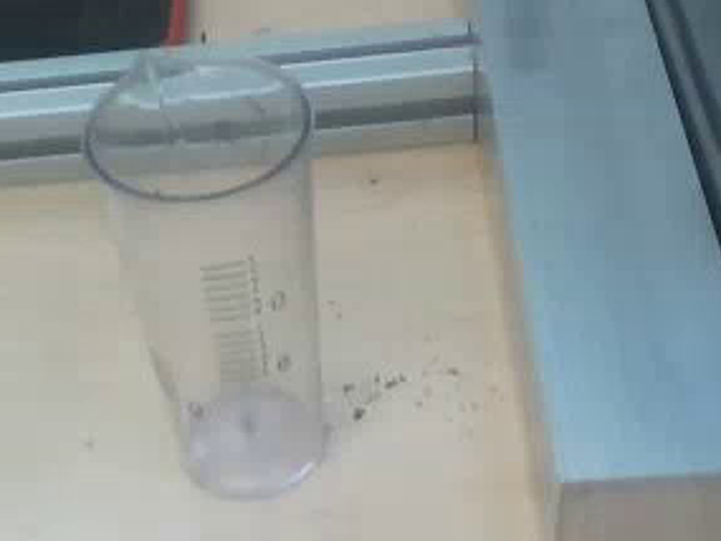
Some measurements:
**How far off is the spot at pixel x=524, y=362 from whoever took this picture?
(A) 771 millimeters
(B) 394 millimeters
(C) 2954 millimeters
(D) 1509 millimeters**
B

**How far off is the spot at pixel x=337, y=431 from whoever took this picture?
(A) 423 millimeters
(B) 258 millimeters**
A

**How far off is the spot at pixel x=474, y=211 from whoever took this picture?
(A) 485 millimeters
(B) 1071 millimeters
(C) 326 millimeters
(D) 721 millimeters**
A

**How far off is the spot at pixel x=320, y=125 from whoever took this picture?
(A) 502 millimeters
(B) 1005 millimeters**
A

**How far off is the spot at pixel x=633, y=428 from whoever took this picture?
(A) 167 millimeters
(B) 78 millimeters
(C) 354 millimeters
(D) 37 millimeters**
C

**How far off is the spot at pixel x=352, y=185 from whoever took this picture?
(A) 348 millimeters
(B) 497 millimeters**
B

